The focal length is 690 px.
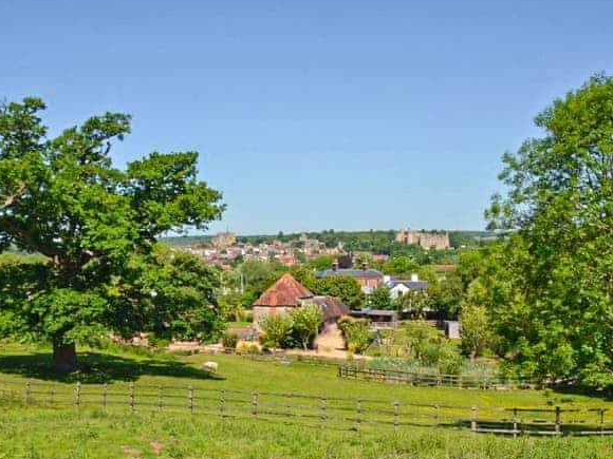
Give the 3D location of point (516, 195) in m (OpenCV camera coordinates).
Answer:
(8.17, -1.32, 26.96)

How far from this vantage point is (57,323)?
32505 millimetres

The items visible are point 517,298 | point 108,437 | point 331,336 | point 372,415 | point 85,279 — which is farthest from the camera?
point 331,336

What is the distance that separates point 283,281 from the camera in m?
78.8

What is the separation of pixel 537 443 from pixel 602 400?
20519 mm

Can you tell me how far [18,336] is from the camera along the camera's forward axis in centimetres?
3326

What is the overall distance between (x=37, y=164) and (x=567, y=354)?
24.6 m

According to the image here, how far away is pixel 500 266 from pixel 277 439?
34.9 ft

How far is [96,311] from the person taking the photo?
33409 millimetres

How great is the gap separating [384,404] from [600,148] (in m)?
17.2

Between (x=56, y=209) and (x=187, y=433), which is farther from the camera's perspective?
(x=56, y=209)

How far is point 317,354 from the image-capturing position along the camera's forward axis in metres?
63.9

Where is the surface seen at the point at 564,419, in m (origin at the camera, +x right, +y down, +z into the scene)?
(12.62, 9.29, 33.65)

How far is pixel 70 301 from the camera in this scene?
108ft

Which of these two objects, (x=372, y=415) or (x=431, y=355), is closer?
(x=372, y=415)

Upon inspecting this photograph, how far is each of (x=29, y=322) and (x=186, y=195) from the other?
32.5 feet

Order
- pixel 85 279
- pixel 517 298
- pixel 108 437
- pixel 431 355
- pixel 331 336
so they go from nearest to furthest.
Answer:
pixel 108 437 → pixel 517 298 → pixel 85 279 → pixel 431 355 → pixel 331 336

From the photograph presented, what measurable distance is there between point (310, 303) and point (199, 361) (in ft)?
73.7

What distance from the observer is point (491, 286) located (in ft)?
84.8

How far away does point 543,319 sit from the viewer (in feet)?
80.2

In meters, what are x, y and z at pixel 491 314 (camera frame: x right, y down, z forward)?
(7.08, 3.27, 26.35)

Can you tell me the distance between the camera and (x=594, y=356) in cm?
2294

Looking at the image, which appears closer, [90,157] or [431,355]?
[90,157]
